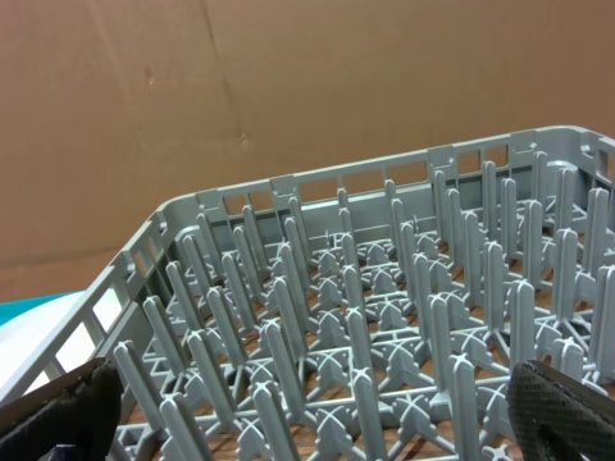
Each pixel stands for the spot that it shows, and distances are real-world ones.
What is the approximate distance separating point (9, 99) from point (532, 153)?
0.702 m

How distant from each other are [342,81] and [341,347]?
1.178 feet

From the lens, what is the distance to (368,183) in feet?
1.637

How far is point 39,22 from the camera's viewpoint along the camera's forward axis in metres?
0.543

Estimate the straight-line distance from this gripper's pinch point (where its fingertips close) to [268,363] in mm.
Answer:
265

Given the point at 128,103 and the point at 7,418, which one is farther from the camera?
the point at 128,103

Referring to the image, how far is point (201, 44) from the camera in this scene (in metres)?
0.540

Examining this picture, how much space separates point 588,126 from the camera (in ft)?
1.805

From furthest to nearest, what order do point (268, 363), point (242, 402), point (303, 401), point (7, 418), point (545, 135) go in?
point (545, 135), point (268, 363), point (242, 402), point (303, 401), point (7, 418)

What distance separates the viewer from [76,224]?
0.675 metres

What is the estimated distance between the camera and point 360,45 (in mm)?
527

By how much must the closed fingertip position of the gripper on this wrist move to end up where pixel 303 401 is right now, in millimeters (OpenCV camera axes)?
(-4, 86, 197)

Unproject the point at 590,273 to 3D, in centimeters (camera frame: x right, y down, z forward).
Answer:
(24.6, 3.7, 35.5)

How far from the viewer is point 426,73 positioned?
1.759ft

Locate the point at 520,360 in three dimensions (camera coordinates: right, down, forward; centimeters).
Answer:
(14.2, 8.7, 27.3)

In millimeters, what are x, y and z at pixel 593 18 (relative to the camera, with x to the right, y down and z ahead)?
(350, -259, 495)

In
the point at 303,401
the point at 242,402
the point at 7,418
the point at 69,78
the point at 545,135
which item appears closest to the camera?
the point at 7,418

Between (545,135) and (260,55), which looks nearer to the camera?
(545,135)

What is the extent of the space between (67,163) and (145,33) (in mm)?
234

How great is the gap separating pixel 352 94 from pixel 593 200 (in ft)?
1.043

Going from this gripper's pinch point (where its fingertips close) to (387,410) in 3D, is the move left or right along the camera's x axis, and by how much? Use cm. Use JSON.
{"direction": "right", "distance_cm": 5.3}

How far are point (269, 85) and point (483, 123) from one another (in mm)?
295

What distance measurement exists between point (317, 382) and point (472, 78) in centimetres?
43.6

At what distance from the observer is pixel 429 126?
566 millimetres

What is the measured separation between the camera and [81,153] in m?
0.619

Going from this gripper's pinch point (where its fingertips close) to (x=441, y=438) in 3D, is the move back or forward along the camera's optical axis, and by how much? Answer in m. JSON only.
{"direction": "forward", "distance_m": 0.157}
